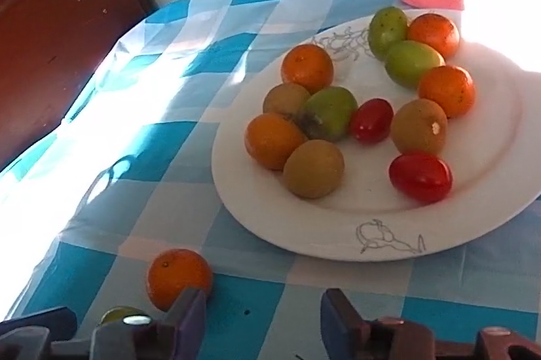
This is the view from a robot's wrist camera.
[INFO] grip width for the tomato near (416, 174): 2.1 centimeters.
[INFO] distance camera to the tomato near (416, 174): 20.6 centimeters.
[INFO] the white plate near (511, 144) z-depth: 20.9 centimeters.
